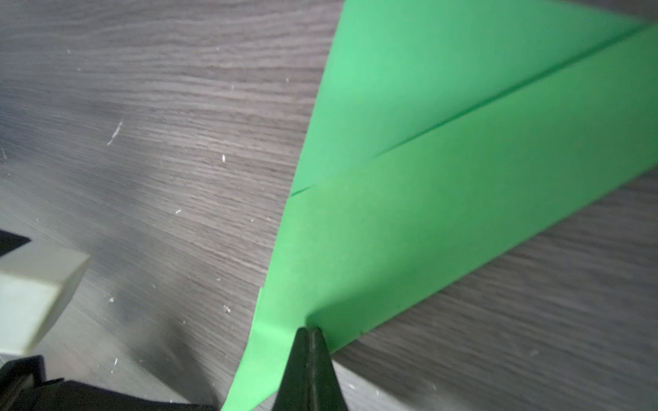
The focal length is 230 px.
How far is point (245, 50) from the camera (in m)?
0.086
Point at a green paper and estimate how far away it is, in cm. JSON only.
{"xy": [588, 140], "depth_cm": 5.3}
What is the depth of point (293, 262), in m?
0.092
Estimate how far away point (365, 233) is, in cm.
7.8
